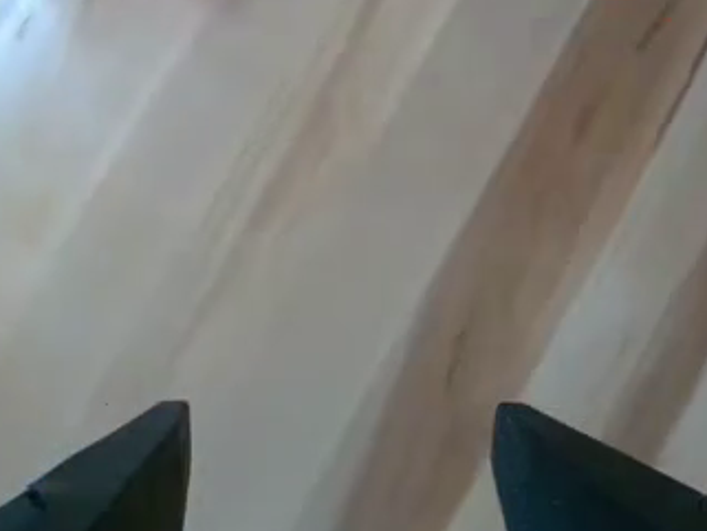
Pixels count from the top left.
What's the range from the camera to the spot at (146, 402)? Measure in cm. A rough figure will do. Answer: About 25 centimeters
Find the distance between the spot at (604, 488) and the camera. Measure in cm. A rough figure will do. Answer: About 8 centimeters
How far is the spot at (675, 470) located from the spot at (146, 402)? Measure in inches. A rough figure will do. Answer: About 7 inches
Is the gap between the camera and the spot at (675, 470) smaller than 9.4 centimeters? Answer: Nope
